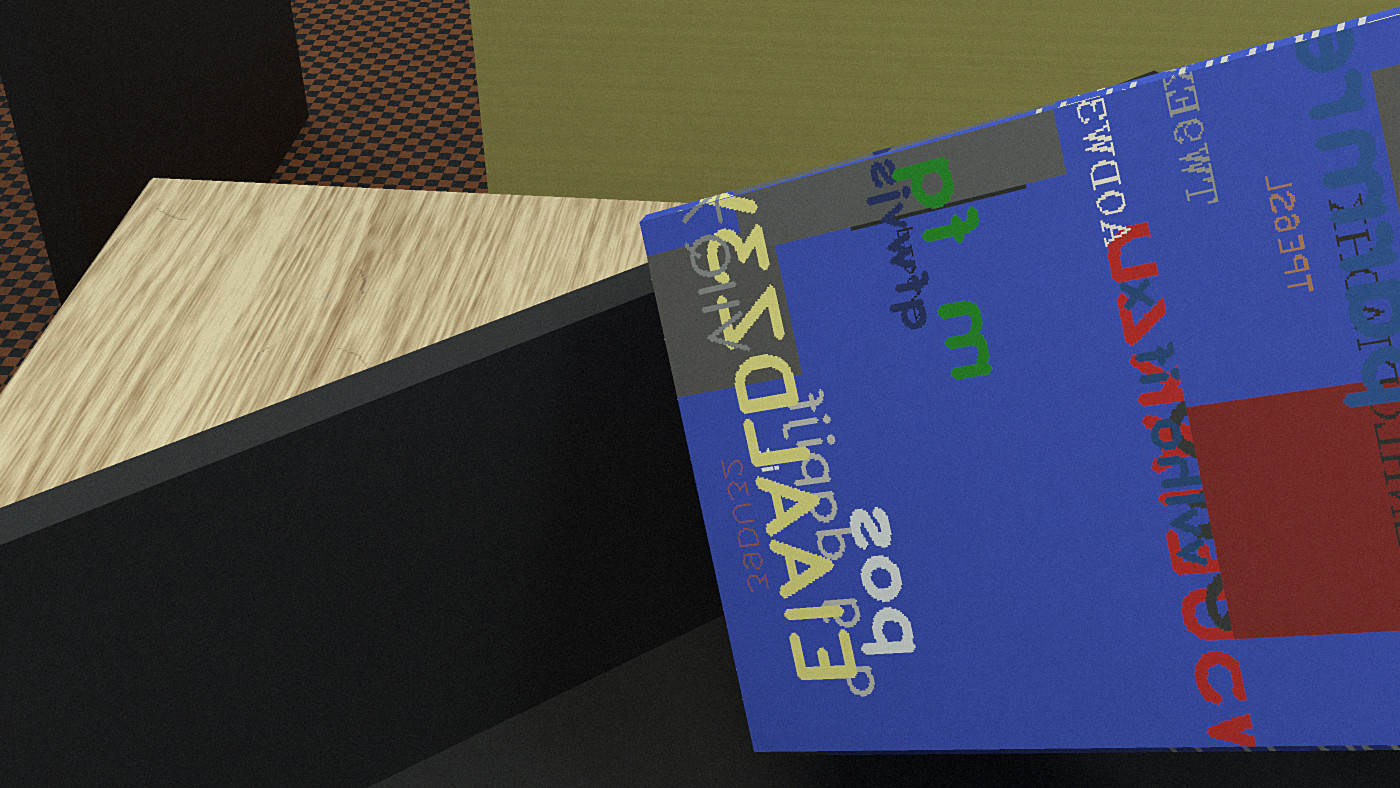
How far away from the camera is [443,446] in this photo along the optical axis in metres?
0.281

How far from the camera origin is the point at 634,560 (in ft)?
1.041

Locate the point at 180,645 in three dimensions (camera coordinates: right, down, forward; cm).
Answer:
(-7.3, 3.5, 27.1)

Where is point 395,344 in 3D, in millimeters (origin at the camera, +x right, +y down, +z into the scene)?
(-65, -11, 412)

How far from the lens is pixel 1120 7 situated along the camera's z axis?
0.786 m

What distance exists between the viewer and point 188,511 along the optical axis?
0.260 m

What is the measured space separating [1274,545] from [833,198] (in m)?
0.069

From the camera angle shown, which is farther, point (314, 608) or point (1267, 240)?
point (314, 608)

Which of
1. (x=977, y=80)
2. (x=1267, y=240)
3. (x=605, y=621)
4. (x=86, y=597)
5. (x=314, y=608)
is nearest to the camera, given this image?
(x=1267, y=240)

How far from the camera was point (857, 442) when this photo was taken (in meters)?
0.245

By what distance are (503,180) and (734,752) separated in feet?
1.934

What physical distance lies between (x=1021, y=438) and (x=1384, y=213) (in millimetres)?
51

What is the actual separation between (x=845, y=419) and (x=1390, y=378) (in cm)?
7.1

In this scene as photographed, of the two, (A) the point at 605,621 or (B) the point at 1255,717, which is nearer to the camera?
(B) the point at 1255,717

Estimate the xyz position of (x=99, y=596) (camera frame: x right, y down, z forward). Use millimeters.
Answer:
(-80, 27, 259)

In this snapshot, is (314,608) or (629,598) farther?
(629,598)

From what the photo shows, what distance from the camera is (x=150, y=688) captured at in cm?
27.2

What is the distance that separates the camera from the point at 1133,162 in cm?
21.3

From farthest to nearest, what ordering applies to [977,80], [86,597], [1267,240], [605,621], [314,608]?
[977,80]
[605,621]
[314,608]
[86,597]
[1267,240]

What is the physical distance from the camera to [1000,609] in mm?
235

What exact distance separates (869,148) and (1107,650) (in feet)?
2.063

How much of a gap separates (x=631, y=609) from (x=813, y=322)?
0.303 feet

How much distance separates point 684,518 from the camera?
0.319 meters
